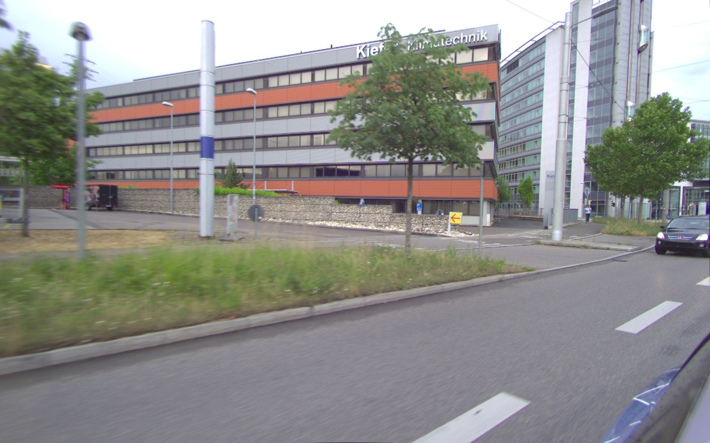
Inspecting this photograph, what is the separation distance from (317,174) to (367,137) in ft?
156

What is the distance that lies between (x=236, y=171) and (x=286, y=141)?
9.93m

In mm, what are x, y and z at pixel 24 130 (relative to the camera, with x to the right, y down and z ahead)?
(-8910, -2282, 10053)

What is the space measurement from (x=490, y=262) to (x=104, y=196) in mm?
31223

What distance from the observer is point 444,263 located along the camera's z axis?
9.01m

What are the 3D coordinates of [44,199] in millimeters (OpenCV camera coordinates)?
(-28570, -1646, 34292)

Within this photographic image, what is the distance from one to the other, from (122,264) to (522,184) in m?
83.9

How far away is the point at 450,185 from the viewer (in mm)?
40500

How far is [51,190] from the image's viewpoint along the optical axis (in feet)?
114

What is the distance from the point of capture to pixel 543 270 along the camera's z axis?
10362 millimetres

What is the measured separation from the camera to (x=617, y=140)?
29.2 meters

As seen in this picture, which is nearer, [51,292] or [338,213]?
[51,292]

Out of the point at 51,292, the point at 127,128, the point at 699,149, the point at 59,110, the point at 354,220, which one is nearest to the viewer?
the point at 51,292

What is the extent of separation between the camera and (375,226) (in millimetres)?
21545

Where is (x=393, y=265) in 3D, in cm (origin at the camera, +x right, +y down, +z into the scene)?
(95, 103, 812)

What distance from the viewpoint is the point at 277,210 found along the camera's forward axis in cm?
2578

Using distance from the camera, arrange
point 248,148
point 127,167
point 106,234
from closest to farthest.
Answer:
point 106,234
point 248,148
point 127,167

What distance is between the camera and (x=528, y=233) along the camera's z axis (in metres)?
22.9

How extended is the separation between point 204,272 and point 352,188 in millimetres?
39586

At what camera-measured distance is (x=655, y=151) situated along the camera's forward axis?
27186mm

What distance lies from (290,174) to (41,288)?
1763 inches

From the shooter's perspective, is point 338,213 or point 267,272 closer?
point 267,272

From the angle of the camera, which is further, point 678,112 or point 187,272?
point 678,112
